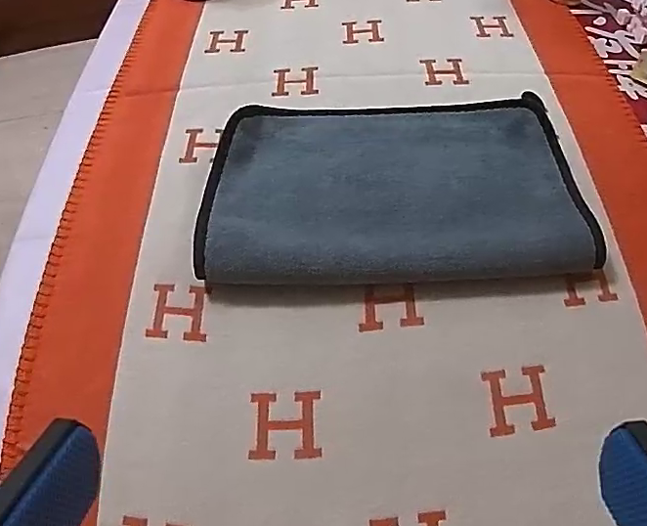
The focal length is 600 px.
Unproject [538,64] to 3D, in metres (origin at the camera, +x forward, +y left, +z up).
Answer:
(0.582, -0.225, 0.210)

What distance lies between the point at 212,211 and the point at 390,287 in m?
0.14

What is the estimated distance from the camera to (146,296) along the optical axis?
43.1cm

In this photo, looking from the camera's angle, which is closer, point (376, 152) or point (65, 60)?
point (376, 152)

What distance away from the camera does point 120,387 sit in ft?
1.27

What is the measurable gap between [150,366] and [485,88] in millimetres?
400

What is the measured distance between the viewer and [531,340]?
15.39 inches

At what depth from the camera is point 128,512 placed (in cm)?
33.4

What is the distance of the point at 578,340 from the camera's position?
0.39 m

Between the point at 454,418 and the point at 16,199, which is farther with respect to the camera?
the point at 16,199

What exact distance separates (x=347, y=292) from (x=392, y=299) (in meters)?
0.03

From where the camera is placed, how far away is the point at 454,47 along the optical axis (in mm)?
602

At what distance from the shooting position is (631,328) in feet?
1.28

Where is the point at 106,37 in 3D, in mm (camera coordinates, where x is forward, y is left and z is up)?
(662, 266, 272)

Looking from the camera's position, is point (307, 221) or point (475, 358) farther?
point (307, 221)

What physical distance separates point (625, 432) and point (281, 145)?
43.5 cm

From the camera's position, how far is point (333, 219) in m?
0.44
